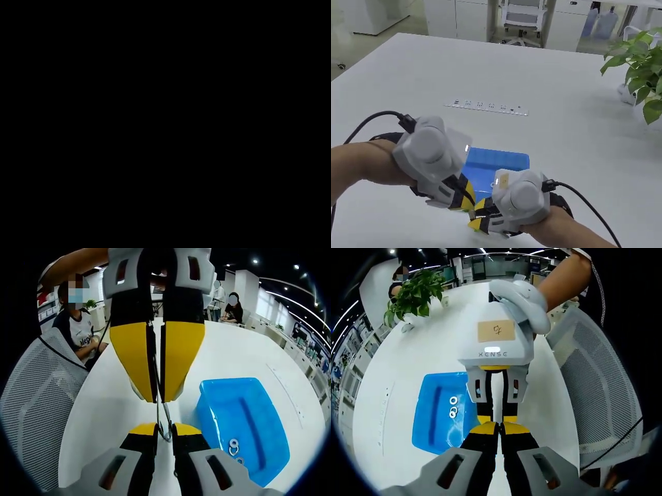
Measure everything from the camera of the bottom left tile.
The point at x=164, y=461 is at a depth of 105 mm.
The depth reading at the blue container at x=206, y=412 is 121 mm.
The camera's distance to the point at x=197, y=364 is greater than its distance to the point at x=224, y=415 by 103 mm.
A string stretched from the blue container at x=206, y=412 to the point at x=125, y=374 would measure 173 mm.
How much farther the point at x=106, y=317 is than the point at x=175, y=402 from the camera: 3009 mm.
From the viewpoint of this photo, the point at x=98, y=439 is 117 mm away.
